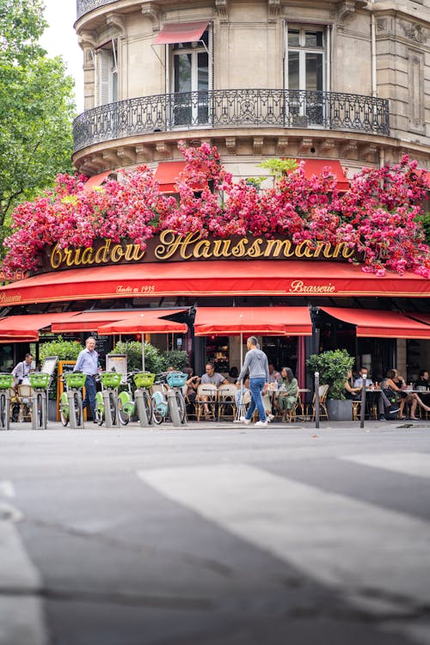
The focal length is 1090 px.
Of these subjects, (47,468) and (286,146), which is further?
(286,146)

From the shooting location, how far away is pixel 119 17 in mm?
27531

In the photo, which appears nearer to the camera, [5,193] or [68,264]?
[68,264]

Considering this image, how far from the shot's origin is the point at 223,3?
26047 millimetres

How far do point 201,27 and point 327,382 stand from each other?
9.22 metres

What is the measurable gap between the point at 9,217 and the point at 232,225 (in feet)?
50.7

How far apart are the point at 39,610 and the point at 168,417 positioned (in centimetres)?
1769

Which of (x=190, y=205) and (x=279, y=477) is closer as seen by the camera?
(x=279, y=477)

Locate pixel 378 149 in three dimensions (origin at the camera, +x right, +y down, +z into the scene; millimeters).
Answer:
(4040, -4274, 26766)

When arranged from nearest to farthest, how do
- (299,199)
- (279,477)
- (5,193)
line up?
(279,477) → (299,199) → (5,193)

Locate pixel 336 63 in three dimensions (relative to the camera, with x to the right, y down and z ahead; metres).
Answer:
(3.00, -6.39, 26.75)

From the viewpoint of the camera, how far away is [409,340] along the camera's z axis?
91.3ft

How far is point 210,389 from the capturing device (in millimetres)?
22047

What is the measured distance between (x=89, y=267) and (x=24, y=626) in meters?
23.1

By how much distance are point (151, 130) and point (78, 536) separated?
21.1 m

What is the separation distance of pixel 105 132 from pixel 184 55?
2.75 meters

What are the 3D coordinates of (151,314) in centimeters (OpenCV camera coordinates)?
(-139, -18, 2386)

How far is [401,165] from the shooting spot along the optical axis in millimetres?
26062

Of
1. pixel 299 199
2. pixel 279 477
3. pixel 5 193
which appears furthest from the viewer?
pixel 5 193

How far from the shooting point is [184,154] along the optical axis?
25172 millimetres

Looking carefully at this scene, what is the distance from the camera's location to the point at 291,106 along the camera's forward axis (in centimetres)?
2605

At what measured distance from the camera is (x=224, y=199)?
26.2m

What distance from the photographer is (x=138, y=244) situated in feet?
84.3
